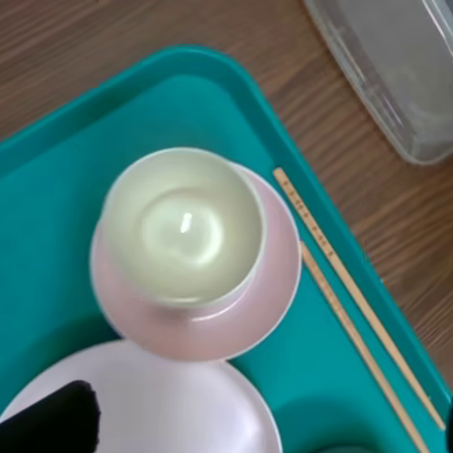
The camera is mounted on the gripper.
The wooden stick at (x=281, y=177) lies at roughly 307 millimeters from the camera.
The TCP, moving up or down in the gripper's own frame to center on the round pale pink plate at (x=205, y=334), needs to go 92 millimeters down.
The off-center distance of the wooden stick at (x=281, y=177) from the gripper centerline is 5 millimeters to the right.
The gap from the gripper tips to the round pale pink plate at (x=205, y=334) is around 178 millimeters.
